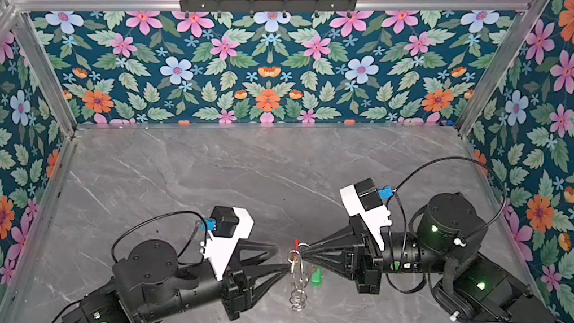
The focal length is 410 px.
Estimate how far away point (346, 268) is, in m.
0.58
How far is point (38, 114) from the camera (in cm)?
112.3
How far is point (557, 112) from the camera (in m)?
0.91
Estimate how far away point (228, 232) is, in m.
0.52
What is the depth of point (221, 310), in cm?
89.0
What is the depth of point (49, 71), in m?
1.10
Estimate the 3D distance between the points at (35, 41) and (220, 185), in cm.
58.9
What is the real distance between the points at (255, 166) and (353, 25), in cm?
43.8
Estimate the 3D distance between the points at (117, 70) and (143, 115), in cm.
17.5
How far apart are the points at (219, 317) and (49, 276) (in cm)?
40.1
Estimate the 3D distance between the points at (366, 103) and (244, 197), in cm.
46.7
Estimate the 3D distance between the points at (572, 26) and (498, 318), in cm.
71.7
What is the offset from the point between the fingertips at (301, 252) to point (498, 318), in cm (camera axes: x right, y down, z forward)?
21.8, 5.6, -10.4
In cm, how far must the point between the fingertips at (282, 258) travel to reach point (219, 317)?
35.9
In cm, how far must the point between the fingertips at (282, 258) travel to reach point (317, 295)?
36.2
